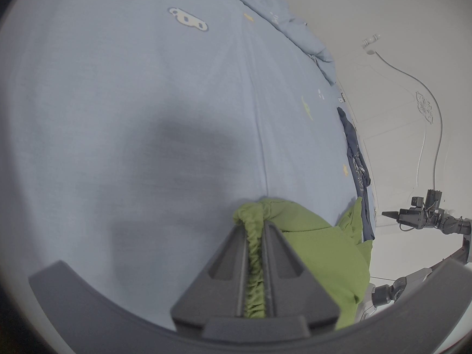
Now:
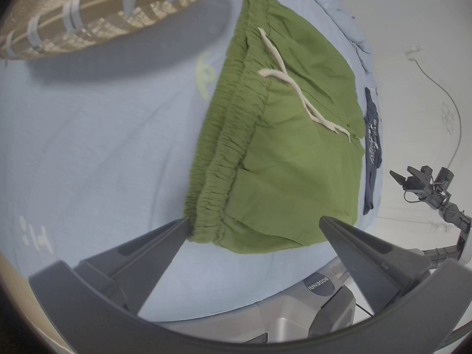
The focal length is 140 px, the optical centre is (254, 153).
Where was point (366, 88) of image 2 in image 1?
[339, 109]
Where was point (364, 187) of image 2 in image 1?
[362, 232]
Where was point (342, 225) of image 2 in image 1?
on the gripper
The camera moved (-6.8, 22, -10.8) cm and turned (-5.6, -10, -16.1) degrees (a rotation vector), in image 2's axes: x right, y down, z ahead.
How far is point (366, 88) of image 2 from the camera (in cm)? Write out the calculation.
Match in image 1: (339, 109)
Lens distortion: too large to triangulate
Depth by eye: about 57.7 cm
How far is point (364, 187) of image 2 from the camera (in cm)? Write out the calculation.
Match in image 1: (362, 232)
Lens distortion: too large to triangulate
Depth by eye: about 45.7 cm
